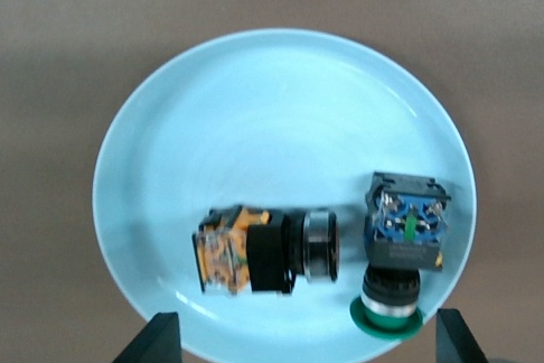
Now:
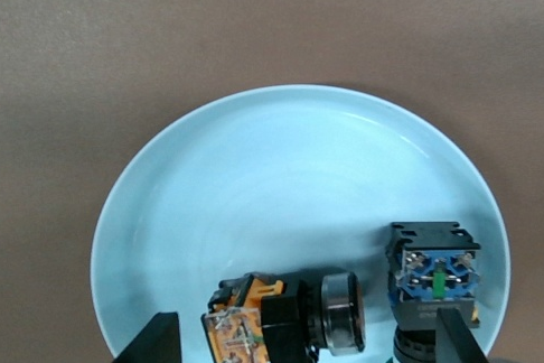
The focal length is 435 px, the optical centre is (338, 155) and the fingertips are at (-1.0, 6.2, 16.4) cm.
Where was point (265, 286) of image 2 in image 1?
[253, 215]
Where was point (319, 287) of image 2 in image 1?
[302, 221]
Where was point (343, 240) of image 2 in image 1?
[327, 182]
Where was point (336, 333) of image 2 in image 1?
[313, 261]
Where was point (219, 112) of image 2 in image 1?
[225, 49]
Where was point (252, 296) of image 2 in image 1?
[240, 222]
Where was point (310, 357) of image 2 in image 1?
[287, 282]
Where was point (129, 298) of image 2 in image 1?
[126, 217]
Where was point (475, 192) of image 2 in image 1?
[454, 154]
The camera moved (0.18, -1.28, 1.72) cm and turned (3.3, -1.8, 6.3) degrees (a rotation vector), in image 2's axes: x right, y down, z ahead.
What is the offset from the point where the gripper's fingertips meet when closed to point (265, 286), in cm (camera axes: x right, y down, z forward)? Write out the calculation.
Same point in image 1: (253, 215)
Lens distortion: small
Without the rotation = (253, 215) rotated by (-3.3, 1.8, -6.3) degrees = (275, 249)
Shift in y = 249 - 286 = -37 px
Pixels from centre = 249 - 155 = 94 px
Depth = (focal length * move down - pixels from centre * move ahead) / shift = (435 * (-1.28) - 94 * 1.72) / (-37) = (-556.8 - 161.68) / (-37) = -718.48 / (-37) = 19.4 cm
Right of the camera = (x - centre x) * depth / focal length = (265 - 338) * 19.4 / 435 = -3.3 cm
Down from the camera = (y - centre y) * depth / focal length = (286 - 155) * 19.4 / 435 = 5.8 cm
Offset = (right, down, depth) - fingertips = (-3.3, 5.8, 19.4) - (-1.0, 6.2, 16.4) = (-2.3, -0.4, 3.0) cm
Would closing now pinch that exact spot? no
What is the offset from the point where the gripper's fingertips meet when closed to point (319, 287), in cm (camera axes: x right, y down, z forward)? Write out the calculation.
Same point in image 1: (302, 221)
Lens distortion: small
Without the rotation = (302, 221) rotated by (-3.3, 1.8, -6.3) degrees = (324, 250)
Shift in y = 250 - 287 = -37 px
Pixels from centre = 250 - 155 = 95 px
Depth = (focal length * move down - pixels from centre * move ahead) / shift = (435 * (-1.28) - 95 * 1.72) / (-37) = (-556.8 - 163.4) / (-37) = -720.2 / (-37) = 19.5 cm
Right of the camera = (x - centre x) * depth / focal length = (319 - 338) * 19.5 / 435 = -0.9 cm
Down from the camera = (y - centre y) * depth / focal length = (287 - 155) * 19.5 / 435 = 5.9 cm
Offset = (right, down, depth) - fingertips = (-0.9, 5.9, 19.5) - (-1.0, 6.2, 16.4) = (0.1, -0.3, 3.1) cm
Would closing now pinch that exact spot? no
